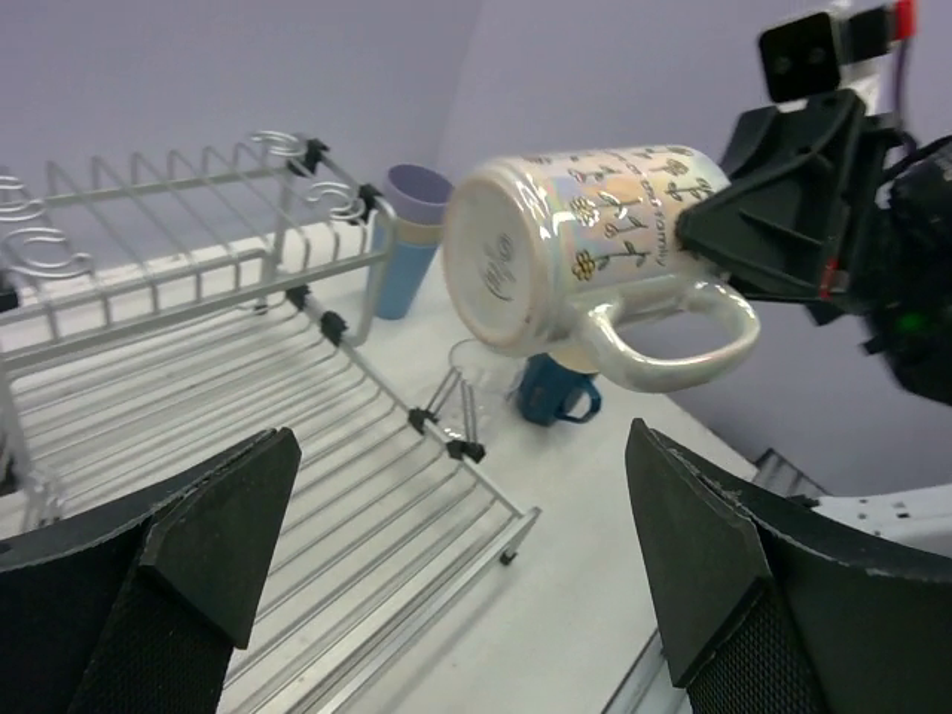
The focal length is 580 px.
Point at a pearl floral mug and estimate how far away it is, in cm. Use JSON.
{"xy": [563, 253], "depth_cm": 22.4}
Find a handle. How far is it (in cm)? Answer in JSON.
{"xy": [632, 371], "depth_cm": 22.8}
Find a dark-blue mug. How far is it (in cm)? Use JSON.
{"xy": [551, 390], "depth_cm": 66.9}
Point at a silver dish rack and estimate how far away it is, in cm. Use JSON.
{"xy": [140, 365], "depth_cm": 59.9}
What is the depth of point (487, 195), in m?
0.238
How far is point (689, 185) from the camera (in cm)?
25.8
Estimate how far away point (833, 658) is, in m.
0.062
